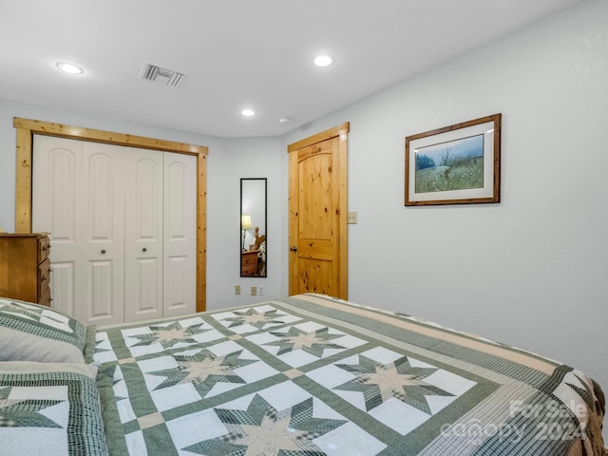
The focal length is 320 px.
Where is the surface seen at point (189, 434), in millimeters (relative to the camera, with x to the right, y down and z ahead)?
(-262, 473, 725)

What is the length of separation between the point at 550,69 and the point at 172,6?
211cm

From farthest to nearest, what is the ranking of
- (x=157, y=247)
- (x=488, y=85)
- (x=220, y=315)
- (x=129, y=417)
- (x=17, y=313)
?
(x=157, y=247) > (x=488, y=85) > (x=220, y=315) > (x=17, y=313) > (x=129, y=417)

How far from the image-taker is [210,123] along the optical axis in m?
3.55

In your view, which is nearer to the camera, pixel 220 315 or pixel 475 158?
pixel 220 315

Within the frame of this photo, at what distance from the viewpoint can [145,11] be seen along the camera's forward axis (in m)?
1.72

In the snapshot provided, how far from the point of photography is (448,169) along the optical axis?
225cm

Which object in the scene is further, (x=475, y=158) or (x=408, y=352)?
(x=475, y=158)

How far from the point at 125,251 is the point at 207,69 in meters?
2.22

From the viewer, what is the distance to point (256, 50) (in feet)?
6.93

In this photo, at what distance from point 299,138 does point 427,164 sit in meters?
1.78

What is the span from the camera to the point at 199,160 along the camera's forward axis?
3.95 m

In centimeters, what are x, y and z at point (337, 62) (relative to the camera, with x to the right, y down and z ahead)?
(24, -119, 226)

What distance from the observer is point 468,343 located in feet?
4.24

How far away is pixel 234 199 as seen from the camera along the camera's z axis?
414 centimetres

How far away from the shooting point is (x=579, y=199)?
1.67m

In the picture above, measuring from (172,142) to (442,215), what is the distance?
10.1 ft

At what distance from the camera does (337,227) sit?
10.6 ft

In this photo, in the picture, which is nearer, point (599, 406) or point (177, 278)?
point (599, 406)

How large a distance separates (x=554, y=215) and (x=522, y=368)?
1099 mm

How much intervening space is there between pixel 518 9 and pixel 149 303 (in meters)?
4.09

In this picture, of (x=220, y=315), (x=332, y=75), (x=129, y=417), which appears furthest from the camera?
(x=332, y=75)

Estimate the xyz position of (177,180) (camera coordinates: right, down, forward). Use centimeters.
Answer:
(-153, -57, 382)
